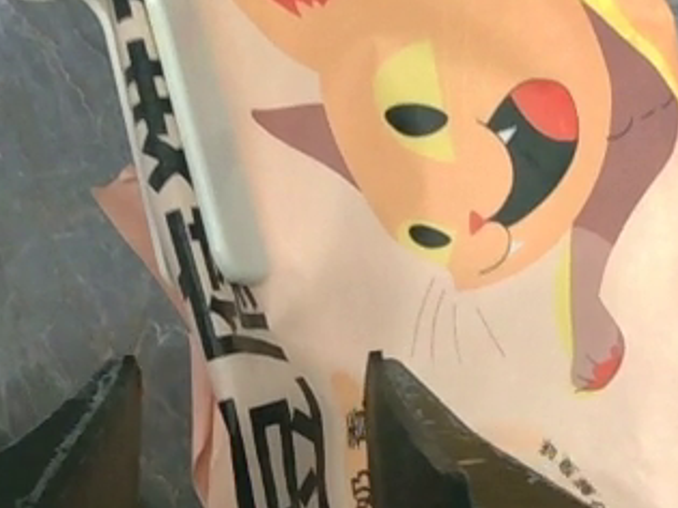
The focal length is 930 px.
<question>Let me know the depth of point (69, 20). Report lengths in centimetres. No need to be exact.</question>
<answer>~35 centimetres</answer>
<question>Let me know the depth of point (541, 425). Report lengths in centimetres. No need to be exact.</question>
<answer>~19 centimetres</answer>
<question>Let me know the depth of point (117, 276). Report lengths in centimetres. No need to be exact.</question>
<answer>~36 centimetres</answer>
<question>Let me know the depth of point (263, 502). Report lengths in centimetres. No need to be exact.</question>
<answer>~15 centimetres</answer>
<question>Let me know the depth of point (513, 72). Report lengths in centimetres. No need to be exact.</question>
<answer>~20 centimetres</answer>
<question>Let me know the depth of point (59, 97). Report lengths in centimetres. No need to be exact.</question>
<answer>~35 centimetres</answer>
